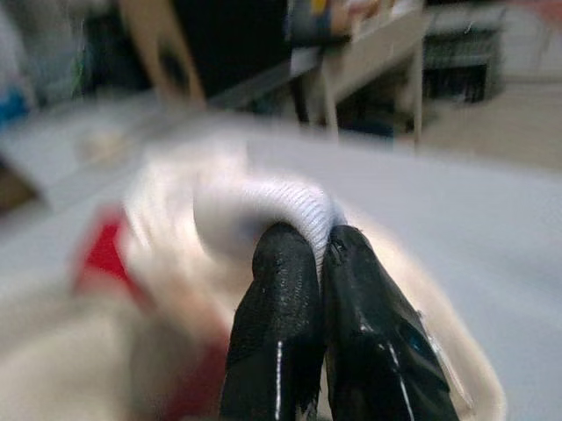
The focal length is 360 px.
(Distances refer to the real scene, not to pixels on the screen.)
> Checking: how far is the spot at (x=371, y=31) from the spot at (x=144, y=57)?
59.8 cm.
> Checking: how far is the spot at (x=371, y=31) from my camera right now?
96.6 cm.
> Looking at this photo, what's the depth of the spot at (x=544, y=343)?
21.3 cm.
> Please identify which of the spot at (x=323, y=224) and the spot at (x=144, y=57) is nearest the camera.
The spot at (x=323, y=224).
